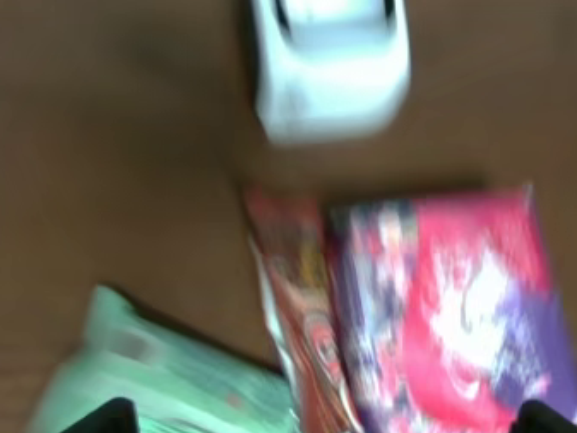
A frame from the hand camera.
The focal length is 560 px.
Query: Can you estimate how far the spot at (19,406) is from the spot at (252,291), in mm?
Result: 129
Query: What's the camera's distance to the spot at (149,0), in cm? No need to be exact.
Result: 36
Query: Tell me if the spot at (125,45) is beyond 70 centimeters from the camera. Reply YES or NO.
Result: NO
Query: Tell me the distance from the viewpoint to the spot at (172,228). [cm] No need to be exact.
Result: 32
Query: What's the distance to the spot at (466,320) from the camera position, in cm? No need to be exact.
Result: 28
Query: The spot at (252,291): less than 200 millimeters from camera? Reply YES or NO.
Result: NO
